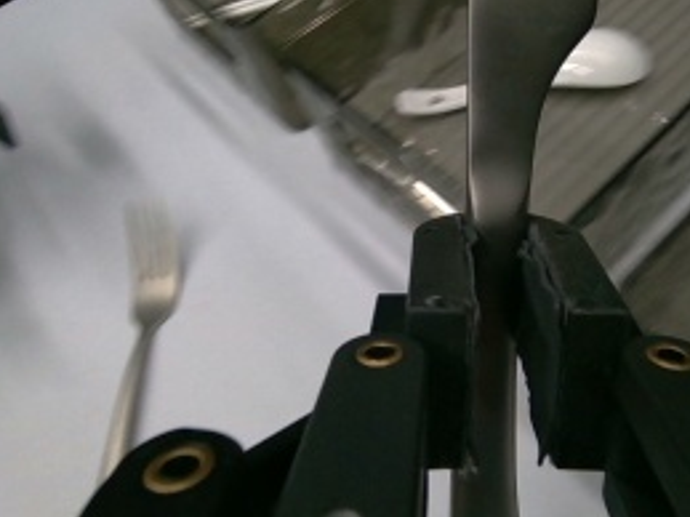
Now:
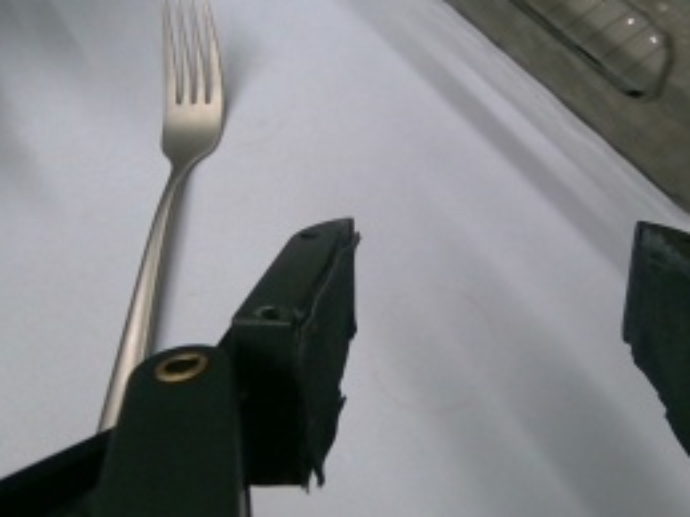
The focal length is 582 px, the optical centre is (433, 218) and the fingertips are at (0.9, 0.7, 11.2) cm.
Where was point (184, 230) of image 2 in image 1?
[149, 383]
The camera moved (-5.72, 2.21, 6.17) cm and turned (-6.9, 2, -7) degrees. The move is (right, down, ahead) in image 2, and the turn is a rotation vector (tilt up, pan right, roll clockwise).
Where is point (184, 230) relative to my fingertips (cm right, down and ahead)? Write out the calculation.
In image 1: (149, 383)
Lens distortion: small
With the camera's turn undone = (149, 383) rotated by (6.9, -2, 7) degrees = (117, 275)
Disparity in x = 117 − 184 = -67 px
Pixels from centre = 117 − 433 = -316 px
Depth = (focal length × move right − pixels from centre × move ahead) / disparity = (582 × (-5.72) − (-316) × 6.17) / (-67) = (-3329.04 − (-1949.72)) / (-67) = -1379.32 / (-67) = 20.6 cm
Right of the camera = (x − centre x) × depth / focal length = (184 − 433) × 20.6 / 582 = -8.8 cm
Down from the camera = (y − centre y) × depth / focal length = (230 − 218) × 20.6 / 582 = 0.4 cm
From the fingertips = (right, down, depth) − fingertips = (-8.8, 0.4, 20.6) − (0.9, 0.7, 11.2) = (-9.7, -0.3, 9.4) cm
Between the fingers? no
